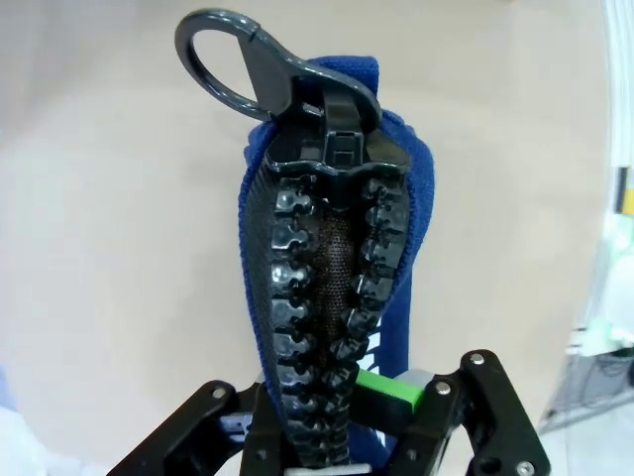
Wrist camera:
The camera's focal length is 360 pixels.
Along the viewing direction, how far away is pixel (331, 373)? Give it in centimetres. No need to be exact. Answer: 8 centimetres
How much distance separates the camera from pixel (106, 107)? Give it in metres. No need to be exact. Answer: 0.21 metres
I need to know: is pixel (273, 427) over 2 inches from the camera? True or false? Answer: True
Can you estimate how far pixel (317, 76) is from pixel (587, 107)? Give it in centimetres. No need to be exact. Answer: 31 centimetres
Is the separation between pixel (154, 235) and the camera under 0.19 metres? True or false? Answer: False
